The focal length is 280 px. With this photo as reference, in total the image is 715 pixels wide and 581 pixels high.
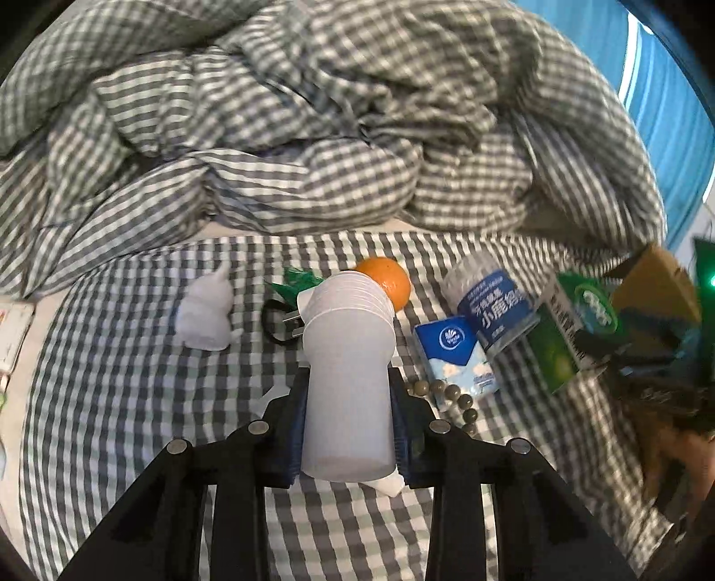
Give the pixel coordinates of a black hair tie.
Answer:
(272, 322)

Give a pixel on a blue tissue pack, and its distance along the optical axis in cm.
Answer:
(453, 357), 20.3 cm

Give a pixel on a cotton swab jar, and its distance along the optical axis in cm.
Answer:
(491,304), 20.9 cm

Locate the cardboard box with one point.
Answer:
[658,277]

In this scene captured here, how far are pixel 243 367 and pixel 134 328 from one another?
0.404 feet

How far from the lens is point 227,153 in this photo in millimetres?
242

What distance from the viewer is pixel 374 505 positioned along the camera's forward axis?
5.62 inches

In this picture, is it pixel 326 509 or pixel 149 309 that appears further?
pixel 149 309

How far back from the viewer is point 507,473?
0.057m

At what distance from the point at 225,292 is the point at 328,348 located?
0.441ft

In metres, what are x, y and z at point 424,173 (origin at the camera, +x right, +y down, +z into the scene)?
(0.095, -0.164, 0.304)

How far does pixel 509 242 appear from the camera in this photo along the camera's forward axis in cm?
33.3

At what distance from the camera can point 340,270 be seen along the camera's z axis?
0.895 ft

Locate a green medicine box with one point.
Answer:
(577,327)

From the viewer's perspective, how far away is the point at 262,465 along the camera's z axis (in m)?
0.066

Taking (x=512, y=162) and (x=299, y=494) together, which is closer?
(x=299, y=494)

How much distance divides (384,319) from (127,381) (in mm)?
216

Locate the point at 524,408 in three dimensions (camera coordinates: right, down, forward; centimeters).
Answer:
(15.8, 9.1, 19.7)

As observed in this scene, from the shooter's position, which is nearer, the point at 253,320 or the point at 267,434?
the point at 267,434

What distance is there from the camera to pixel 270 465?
66mm

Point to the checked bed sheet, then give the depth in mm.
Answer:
(134, 402), 161 mm

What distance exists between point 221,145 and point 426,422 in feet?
1.036

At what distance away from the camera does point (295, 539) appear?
12.2cm
